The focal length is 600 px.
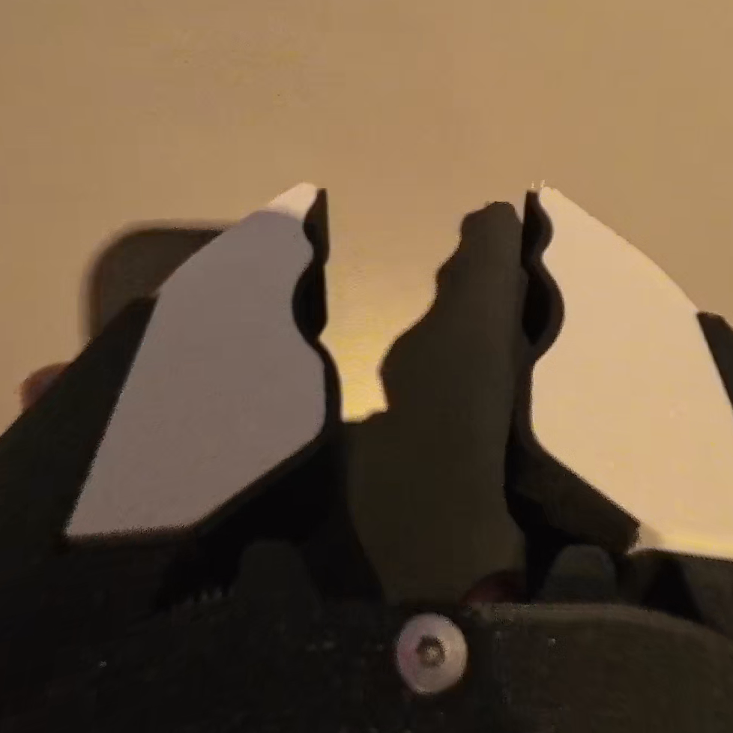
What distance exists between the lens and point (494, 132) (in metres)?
0.154

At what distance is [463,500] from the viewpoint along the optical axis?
0.150 meters

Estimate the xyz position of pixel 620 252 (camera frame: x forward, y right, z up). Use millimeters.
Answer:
(101, 46, 21)

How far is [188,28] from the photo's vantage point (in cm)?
14.8

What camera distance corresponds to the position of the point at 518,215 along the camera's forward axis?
15.4 cm

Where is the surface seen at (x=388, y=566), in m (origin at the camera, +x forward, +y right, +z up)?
(0.149, 0.007, -0.041)

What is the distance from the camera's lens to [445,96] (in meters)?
0.153

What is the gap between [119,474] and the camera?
75mm

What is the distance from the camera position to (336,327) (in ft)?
0.489

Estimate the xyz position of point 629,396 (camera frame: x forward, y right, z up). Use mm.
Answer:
(79, 35, -3)

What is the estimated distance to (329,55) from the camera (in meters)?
0.151

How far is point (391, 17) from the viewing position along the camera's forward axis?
0.499 feet
